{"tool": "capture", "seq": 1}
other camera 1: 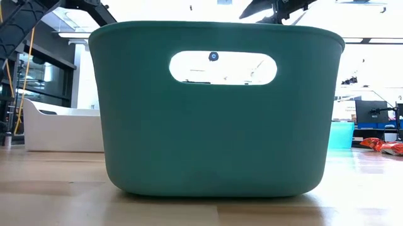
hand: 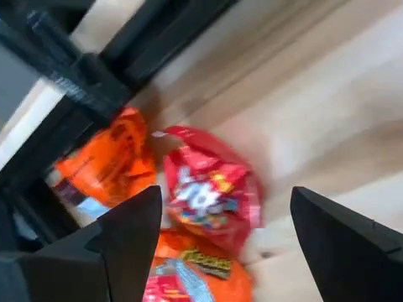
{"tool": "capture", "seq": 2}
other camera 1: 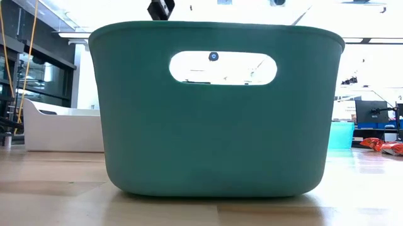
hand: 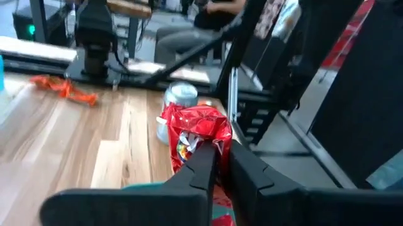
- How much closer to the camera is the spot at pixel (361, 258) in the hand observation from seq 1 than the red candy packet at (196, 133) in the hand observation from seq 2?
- 0.036 m
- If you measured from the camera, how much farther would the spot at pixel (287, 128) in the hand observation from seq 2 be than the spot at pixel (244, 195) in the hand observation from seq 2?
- 2.372 m
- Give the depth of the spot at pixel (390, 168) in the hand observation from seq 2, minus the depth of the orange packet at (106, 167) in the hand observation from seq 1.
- 1.381 m
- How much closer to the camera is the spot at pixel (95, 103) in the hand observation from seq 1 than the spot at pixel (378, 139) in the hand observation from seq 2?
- 1.484 m
